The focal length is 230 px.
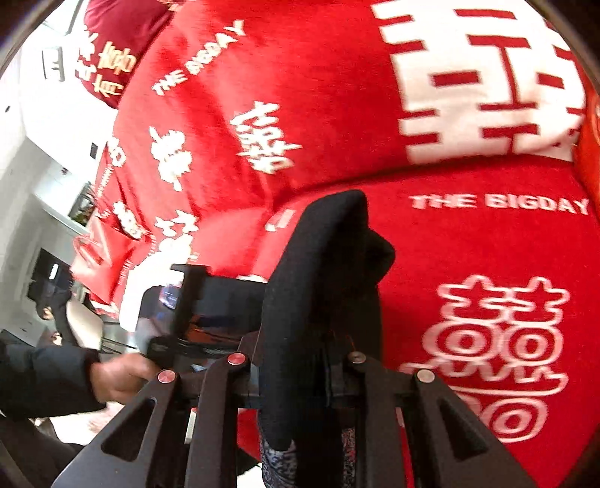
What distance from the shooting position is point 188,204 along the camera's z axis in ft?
2.030

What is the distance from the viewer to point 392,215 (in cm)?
29.3

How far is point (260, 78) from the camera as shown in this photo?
289mm

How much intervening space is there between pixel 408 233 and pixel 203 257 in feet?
1.565

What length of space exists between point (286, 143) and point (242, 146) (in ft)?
0.394

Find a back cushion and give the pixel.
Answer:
[469,94]

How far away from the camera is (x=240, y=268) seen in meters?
0.459

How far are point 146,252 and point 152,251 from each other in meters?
0.097

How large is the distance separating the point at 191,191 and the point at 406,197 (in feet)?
1.726

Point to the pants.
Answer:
(319,263)

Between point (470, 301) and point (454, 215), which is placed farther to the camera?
point (454, 215)

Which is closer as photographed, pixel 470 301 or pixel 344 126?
pixel 470 301

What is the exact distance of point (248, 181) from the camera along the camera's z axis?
48.1 centimetres

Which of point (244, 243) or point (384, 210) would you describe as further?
point (244, 243)

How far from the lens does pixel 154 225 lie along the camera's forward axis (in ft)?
2.735

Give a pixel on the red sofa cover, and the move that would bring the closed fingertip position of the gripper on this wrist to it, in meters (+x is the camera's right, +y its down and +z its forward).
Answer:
[488,244], offset (0.212, -0.051, 0.060)

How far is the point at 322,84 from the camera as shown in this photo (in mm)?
255

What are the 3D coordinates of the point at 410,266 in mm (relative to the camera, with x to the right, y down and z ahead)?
(130, 10, 239)

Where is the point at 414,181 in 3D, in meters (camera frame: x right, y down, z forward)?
(0.177, -0.113, 0.298)

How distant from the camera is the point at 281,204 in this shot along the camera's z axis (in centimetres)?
48.5
